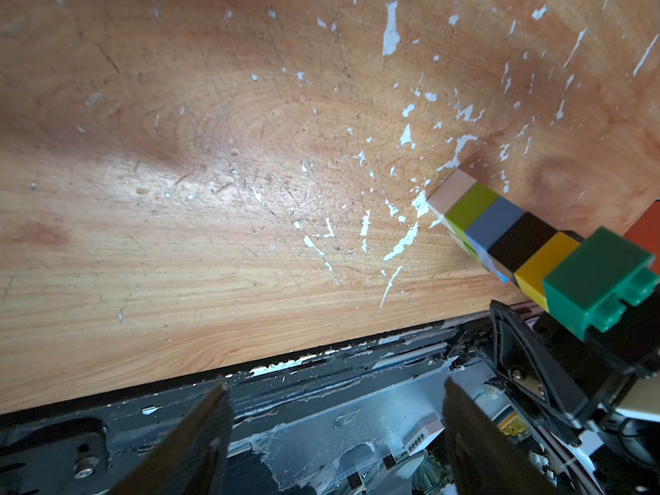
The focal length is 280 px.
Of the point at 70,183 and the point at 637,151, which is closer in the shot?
the point at 70,183

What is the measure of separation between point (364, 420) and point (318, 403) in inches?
6.51

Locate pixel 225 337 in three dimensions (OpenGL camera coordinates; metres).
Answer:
(-0.075, -0.060, -0.201)

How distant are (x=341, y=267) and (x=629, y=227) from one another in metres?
0.59

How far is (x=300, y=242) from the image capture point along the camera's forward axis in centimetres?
18.0

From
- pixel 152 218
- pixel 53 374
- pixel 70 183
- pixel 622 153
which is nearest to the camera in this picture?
pixel 70 183

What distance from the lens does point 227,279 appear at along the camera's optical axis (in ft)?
0.56

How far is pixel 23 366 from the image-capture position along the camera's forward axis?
149 millimetres

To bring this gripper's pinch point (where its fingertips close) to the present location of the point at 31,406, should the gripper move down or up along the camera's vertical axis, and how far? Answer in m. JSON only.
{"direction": "down", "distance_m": 0.038}

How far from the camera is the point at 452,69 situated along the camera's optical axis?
15.3cm

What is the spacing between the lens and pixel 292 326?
0.23m

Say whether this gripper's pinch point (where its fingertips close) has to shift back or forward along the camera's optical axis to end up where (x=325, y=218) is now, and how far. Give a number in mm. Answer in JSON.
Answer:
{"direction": "forward", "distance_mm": 81}

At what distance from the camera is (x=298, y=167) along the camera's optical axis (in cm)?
14.9

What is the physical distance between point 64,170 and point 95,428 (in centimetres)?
17.7

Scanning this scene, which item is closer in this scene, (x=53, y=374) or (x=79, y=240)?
(x=79, y=240)

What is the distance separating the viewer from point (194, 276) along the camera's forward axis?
0.16 metres

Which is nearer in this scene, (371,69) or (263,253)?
(371,69)

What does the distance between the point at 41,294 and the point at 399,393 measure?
17.99 inches

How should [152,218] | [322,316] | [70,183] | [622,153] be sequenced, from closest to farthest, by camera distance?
[70,183] < [152,218] < [322,316] < [622,153]

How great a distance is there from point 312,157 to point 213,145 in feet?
0.16

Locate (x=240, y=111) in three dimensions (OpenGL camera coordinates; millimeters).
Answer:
(-39, 56, -121)

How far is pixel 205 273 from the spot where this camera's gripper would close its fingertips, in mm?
105

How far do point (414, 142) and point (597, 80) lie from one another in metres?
0.17

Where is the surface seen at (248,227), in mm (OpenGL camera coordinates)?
(-46, 11, -157)

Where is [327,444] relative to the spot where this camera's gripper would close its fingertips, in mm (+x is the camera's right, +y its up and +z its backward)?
(-5, -242, -350)

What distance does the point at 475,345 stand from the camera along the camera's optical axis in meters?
0.45

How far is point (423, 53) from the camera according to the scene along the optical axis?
0.14 m
